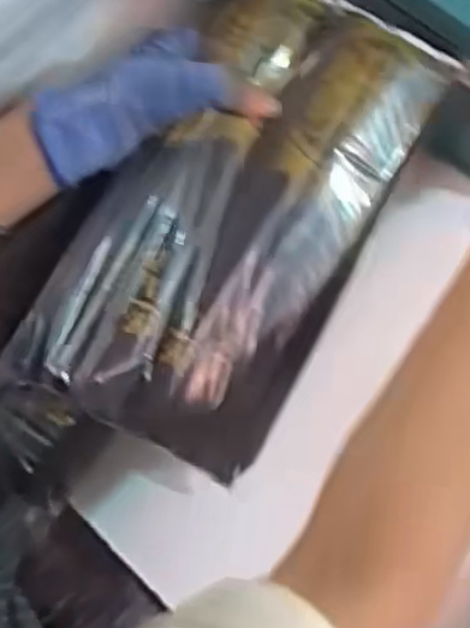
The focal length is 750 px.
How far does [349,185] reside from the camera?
419 mm

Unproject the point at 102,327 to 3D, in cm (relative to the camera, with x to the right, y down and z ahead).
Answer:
(-7.0, 0.7, 40.5)

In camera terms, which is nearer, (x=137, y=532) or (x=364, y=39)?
(x=364, y=39)

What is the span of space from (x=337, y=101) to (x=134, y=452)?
255 mm

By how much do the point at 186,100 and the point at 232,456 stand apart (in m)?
0.20

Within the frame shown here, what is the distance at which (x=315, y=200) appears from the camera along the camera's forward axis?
41.4cm

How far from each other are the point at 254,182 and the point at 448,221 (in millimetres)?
165

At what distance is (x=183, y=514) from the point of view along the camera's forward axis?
0.49 meters

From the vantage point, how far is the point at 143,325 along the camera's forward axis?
0.41 meters

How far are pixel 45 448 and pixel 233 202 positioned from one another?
184mm

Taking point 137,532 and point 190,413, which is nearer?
point 190,413

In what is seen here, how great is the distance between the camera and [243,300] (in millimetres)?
410

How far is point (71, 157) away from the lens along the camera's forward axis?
425 mm

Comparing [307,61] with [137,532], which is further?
[137,532]

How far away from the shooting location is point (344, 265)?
434mm

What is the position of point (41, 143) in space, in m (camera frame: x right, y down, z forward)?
(-0.107, -0.094, 0.417)

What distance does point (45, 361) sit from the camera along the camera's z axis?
15.87 inches

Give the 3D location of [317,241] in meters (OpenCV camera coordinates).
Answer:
(0.047, -0.041, 0.419)

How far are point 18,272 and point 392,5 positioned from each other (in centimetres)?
27.6

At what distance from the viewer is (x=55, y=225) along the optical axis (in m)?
0.45

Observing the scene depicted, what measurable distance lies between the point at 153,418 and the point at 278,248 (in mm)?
114
